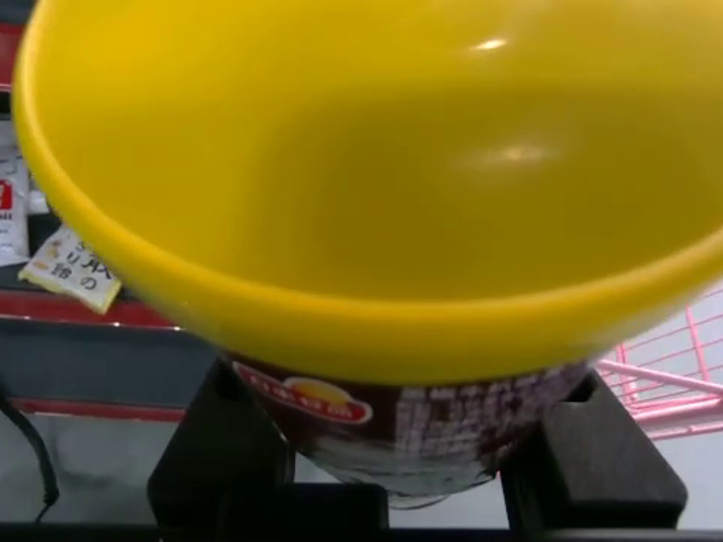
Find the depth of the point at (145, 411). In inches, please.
Approx. 38.5 inches.

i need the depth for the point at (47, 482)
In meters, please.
Approx. 0.948 meters.

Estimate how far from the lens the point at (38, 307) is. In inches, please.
Approx. 25.2 inches.

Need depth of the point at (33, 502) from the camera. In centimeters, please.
Approx. 93.7 centimeters.

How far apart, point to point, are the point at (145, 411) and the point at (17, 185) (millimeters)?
Approx. 511 millimeters.

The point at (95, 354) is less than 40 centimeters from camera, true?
No.

